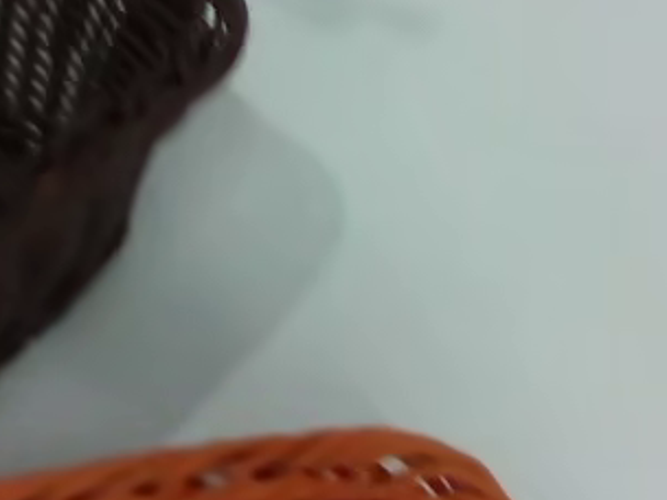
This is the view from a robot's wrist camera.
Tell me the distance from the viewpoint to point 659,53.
About 49 cm from the camera.
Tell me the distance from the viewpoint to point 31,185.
About 31 cm from the camera.
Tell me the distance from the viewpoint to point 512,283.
About 42 cm from the camera.
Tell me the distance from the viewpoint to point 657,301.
About 42 cm from the camera.
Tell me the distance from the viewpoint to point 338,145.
About 45 cm from the camera.
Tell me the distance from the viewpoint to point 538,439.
About 39 cm from the camera.
